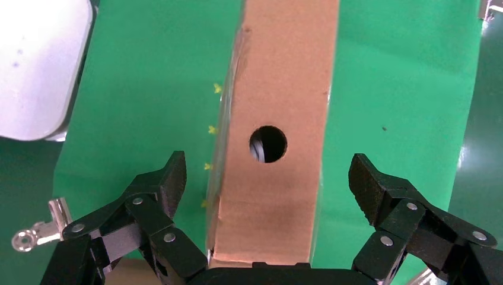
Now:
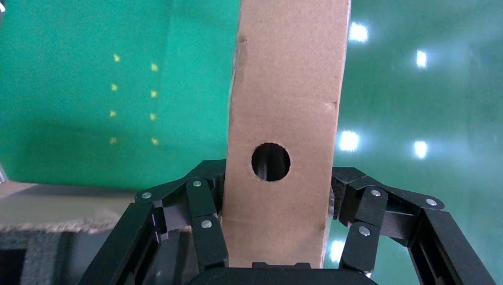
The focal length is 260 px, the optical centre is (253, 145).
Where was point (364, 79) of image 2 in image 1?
out of view
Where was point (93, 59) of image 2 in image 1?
[188, 92]
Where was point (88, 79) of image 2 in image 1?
[180, 119]
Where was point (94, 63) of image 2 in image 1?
[189, 97]
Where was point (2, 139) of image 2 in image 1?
[81, 199]
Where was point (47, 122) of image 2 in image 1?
[129, 177]
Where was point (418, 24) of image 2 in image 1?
out of view
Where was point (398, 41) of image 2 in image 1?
out of view
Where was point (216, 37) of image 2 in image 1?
[352, 53]
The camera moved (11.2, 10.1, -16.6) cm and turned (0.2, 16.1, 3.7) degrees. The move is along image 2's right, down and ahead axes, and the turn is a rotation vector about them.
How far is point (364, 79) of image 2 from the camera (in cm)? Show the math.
Same point in image 1: out of view, so can't triangulate
Depth by eye ≈ 74.2 cm
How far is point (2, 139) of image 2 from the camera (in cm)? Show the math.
Same point in image 1: (81, 199)
Lens distortion: small
Without the rotation = (81, 199) rotated by (-0.2, -16.1, -3.7) degrees = (-47, 232)
Shift in y = 232 − 139 = 93 px
Pixels from centre = 232 − 145 = 87 px
Depth = (focal length × move down − pixels from centre × move ahead) / shift = (260 × 10.1 − 87 × (-16.6)) / 93 = (2626 − (-1444.2)) / 93 = 4070.2 / 93 = 43.8 cm
